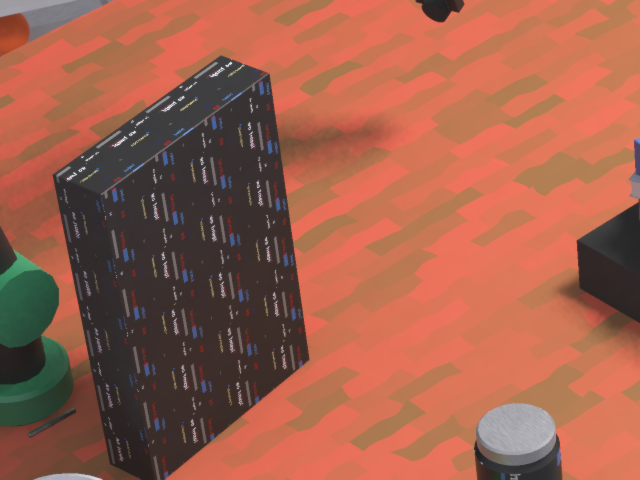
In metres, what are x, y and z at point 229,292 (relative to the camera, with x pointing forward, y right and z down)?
(2.433, -0.078, 0.045)

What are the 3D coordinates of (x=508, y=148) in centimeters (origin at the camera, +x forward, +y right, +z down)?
(280.0, 18.7, -9.1)

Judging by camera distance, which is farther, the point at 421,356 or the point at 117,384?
the point at 421,356

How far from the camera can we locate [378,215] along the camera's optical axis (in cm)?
273.2

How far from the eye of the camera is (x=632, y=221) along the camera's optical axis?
258.4cm

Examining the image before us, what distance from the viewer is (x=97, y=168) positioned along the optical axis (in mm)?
2289

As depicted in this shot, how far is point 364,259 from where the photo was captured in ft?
8.781

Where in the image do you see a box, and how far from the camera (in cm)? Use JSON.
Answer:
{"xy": [184, 267], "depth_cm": 237.3}

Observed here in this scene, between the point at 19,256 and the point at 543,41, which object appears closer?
the point at 19,256

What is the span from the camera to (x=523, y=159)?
2.782 m

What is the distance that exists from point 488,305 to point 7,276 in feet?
1.488

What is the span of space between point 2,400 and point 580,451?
516mm

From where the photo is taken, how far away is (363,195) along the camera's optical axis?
2.762 m

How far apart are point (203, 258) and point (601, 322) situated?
39.8 centimetres

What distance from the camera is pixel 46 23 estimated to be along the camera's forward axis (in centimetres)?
455.3

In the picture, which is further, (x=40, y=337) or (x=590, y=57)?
(x=590, y=57)

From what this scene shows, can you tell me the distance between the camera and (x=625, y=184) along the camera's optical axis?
273.0 centimetres

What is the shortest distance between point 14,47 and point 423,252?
187.4 centimetres
